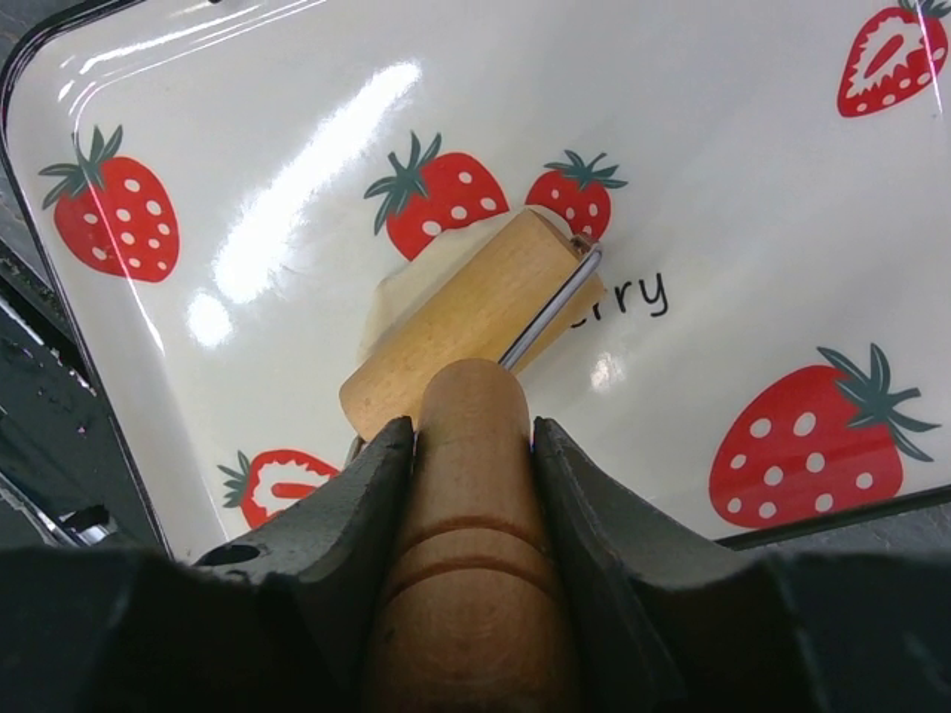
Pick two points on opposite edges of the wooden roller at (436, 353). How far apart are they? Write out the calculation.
Physical size: about 9.9 cm
Endpoints: (356, 430), (562, 234)
Size in the image = sqrt((562 - 356)^2 + (430 - 234)^2) = 284 px
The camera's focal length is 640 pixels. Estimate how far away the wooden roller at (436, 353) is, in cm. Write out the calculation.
Distance = focal length * physical size / size in the image = 640 * 9.9 / 284 = 22.3 cm
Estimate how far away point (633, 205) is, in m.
0.24
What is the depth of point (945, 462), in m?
0.24
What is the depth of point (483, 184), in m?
0.24
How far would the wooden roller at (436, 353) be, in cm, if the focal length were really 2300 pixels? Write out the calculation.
Distance = focal length * physical size / size in the image = 2300 * 9.9 / 284 = 80.2 cm
